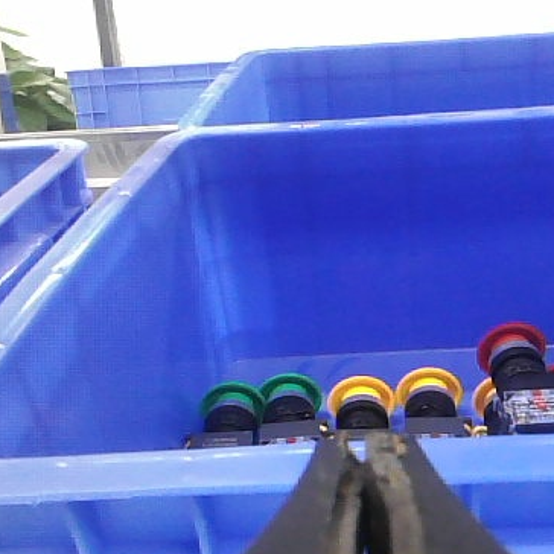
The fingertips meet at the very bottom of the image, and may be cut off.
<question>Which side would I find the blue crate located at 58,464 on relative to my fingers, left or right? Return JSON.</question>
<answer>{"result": "left"}</answer>
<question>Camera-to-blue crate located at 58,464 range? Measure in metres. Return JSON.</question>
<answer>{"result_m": 0.173}</answer>
